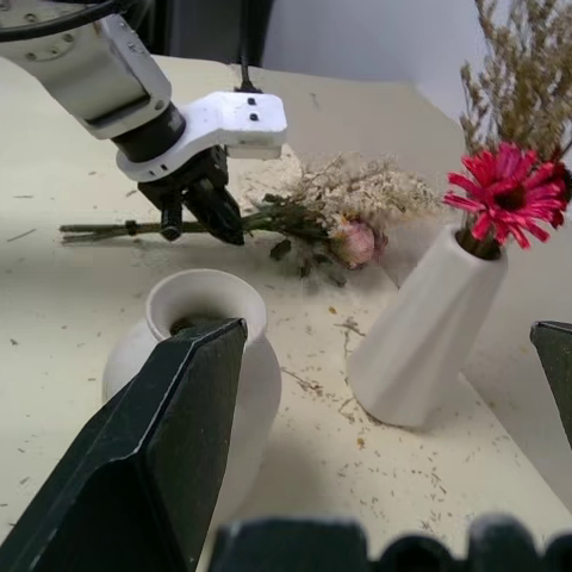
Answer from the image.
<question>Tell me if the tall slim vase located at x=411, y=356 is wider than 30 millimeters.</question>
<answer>yes</answer>
